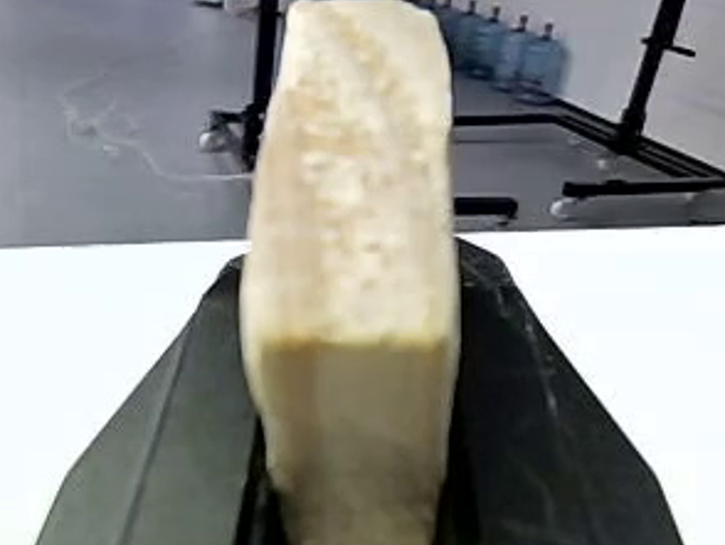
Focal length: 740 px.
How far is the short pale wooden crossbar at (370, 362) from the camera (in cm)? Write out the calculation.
Physical span ≈ 1.6 cm
Edges: (245, 362), (457, 362)
Span in pixels = 457 − 245 = 212 px
Distance from the camera = focal length × physical span / span in pixels = 740 × 1.6 / 212 = 5.6 cm
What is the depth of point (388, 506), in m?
0.062
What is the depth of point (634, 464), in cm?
6.1
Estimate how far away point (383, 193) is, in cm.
6.0
